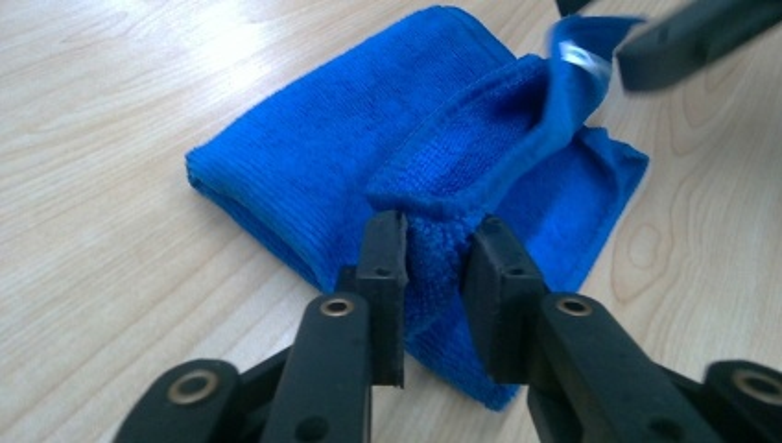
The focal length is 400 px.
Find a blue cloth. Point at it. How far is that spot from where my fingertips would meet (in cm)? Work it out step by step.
Where the fingertips would meet: pixel (425, 248), depth: about 11.4 cm
Blue cloth: pixel (471, 117), depth: about 12.0 cm
Forward = object depth - fingertip depth = 12.0 - 11.4 = 0.6 cm
Right of the fingertips: about 1.4 cm
Down from the fingertips: about -3.9 cm
Distance = sqrt(forward^2 + right^2 + down^2) = sqrt(0.6^2 + 1.4^2 + (-3.9)^2) = 4.2 cm
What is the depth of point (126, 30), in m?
0.21
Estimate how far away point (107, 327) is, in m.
0.13
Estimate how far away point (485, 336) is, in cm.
7.8
